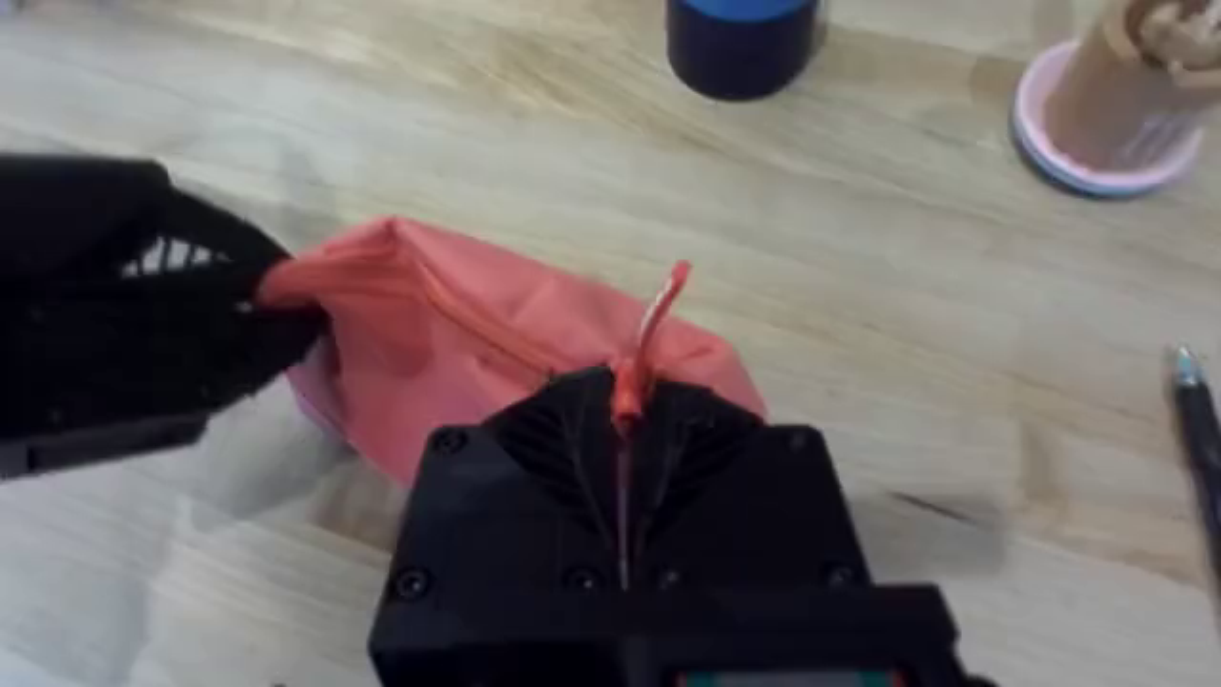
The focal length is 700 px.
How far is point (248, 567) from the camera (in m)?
0.305
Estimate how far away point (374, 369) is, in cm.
26.6
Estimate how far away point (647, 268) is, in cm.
33.4
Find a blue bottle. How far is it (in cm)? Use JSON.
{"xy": [741, 29], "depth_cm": 31.1}
